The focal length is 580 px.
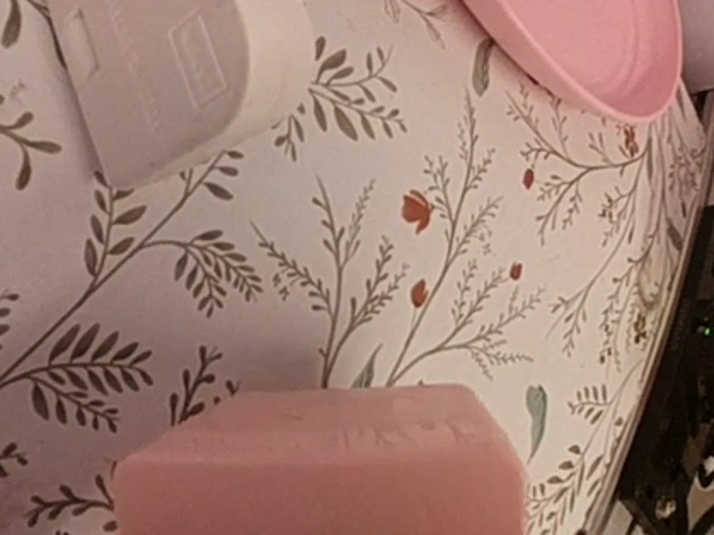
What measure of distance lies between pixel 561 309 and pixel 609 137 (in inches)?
3.70

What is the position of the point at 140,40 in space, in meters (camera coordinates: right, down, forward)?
(-0.038, -0.040, 0.093)

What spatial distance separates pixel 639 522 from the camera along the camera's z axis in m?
0.245

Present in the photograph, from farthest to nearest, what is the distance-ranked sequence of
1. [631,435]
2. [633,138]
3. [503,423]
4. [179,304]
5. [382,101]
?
1. [633,138]
2. [631,435]
3. [503,423]
4. [382,101]
5. [179,304]

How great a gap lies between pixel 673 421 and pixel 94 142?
0.915 ft

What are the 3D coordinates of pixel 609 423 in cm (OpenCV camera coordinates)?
(11.1, 6.9, 23.4)

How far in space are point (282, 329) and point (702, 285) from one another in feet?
0.847

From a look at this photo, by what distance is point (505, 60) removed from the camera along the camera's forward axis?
0.681ft

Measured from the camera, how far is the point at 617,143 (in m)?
0.255

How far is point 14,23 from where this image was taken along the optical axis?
0.108 meters

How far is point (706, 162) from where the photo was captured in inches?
13.23

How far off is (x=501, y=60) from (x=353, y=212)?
0.096 meters

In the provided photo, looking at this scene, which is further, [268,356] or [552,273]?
[552,273]

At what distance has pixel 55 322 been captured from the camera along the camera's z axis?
0.365 feet

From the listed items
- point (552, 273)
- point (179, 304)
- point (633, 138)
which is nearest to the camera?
point (179, 304)

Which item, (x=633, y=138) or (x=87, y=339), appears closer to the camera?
(x=87, y=339)

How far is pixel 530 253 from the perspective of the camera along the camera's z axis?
0.206m

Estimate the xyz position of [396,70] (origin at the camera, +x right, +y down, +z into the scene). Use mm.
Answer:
(12, -61, 174)

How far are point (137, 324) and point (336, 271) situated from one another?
55 millimetres

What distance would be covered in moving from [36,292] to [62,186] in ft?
0.077

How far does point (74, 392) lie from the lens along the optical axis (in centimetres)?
11.2

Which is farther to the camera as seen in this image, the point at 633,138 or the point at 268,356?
the point at 633,138

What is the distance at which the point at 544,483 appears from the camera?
0.202 meters
